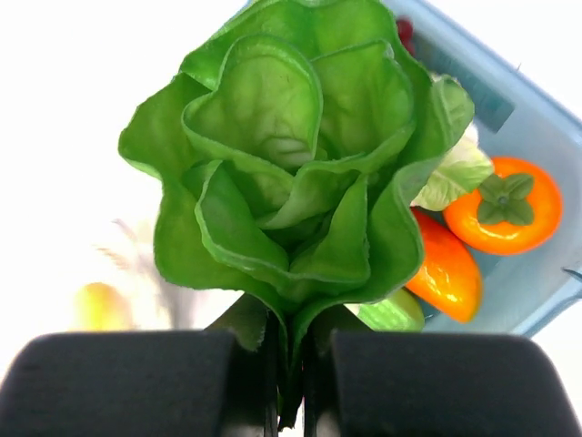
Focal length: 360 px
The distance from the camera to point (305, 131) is 4.3 inches.
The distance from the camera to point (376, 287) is 3.6 inches.
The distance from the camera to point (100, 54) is 18.7 inches.
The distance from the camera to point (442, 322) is 12.1 inches.
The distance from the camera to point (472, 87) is 11.2 inches.
